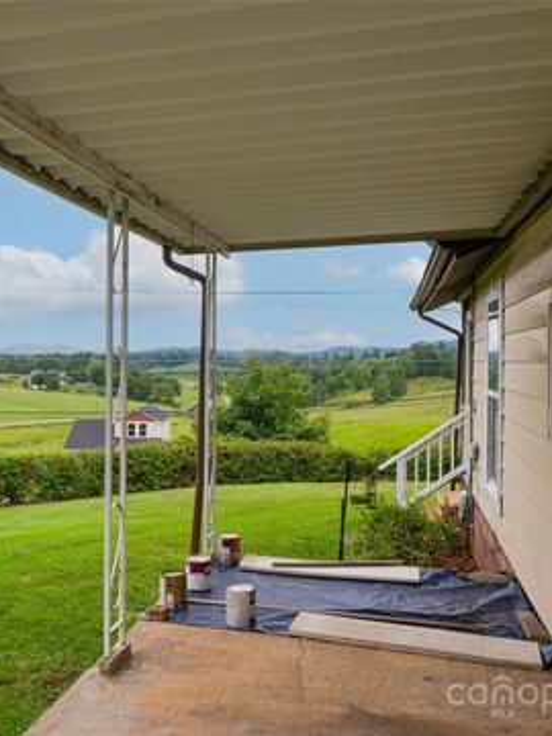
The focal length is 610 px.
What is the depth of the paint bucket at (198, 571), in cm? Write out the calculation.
Edges: (198, 554), (198, 593)
Real span ≈ 28.2 cm
Span in the image = 593 - 554 = 39 px
Distance from the camera = focal length · real span / span in the image = 610 · 28.2 / 39 = 441.1 cm
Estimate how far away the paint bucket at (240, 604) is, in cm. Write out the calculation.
Edges: (240, 584), (240, 629)
Real span ≈ 28.2 cm
Span in the image = 629 - 584 = 45 px
Distance from the camera = focal length · real span / span in the image = 610 · 28.2 / 45 = 382.3 cm
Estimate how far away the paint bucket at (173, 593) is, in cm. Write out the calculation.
Edges: (173, 571), (173, 611)
Real span ≈ 26.1 cm
Span in the image = 611 - 571 = 40 px
Distance from the camera = focal length · real span / span in the image = 610 · 26.1 / 40 = 398.0 cm
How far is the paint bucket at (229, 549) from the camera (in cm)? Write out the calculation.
Edges: (230, 532), (230, 565)
Real span ≈ 27.6 cm
Span in the image = 565 - 532 = 33 px
Distance from the camera = focal length · real span / span in the image = 610 · 27.6 / 33 = 510.2 cm
